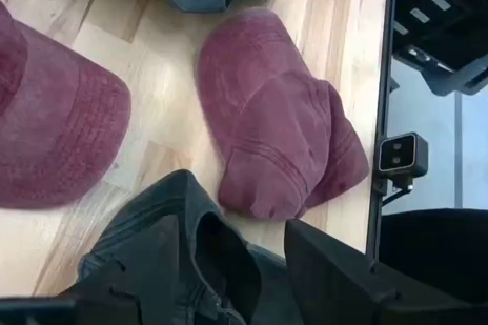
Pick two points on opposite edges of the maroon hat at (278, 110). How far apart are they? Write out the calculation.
Physical size ≈ 12.7 cm
Endpoints: (216, 139), (331, 86)
Apparent size = √((331 − 216)² + (139 − 86)²) = 127 px
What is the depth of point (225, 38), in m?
0.33
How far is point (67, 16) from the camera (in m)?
0.29
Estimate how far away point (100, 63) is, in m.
0.29
